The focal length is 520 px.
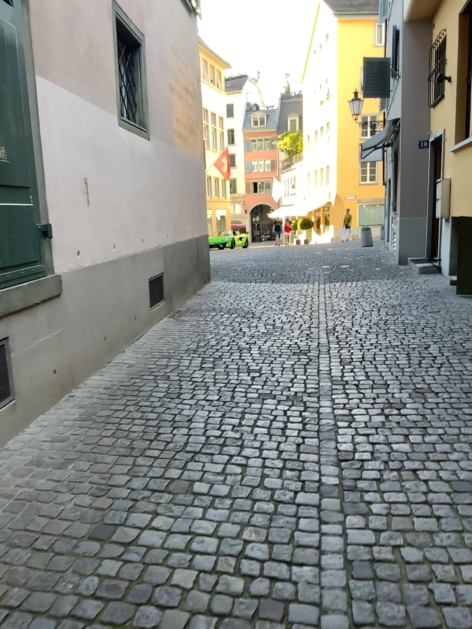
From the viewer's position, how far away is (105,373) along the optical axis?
4.22m

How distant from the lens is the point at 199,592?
5.90 feet

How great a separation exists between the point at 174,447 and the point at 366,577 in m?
1.33

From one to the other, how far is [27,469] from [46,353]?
0.98 metres

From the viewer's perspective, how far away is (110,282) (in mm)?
4777

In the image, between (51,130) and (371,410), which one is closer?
(371,410)

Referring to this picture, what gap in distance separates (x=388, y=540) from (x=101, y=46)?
4.53m

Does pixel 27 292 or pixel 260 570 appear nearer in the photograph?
pixel 260 570

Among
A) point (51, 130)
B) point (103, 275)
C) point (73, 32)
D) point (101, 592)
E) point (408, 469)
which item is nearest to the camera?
point (101, 592)

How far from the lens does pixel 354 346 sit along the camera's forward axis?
4.92m

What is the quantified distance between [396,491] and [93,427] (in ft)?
5.81

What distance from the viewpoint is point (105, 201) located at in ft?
15.4

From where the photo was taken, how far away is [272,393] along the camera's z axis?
378 centimetres

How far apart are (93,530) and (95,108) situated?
140 inches

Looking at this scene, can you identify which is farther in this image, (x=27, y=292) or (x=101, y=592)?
(x=27, y=292)

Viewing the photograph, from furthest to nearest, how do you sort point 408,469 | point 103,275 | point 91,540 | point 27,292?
point 103,275 → point 27,292 → point 408,469 → point 91,540

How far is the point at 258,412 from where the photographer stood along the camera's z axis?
11.2 ft

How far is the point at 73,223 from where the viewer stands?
156 inches

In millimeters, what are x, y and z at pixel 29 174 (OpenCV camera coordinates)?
(-1225, -794, 3125)

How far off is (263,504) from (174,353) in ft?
8.36

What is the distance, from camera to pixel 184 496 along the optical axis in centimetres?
240

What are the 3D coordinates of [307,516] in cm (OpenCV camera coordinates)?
(31, 89, 224)

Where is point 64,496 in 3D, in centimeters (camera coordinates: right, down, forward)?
(-78, 86, 240)
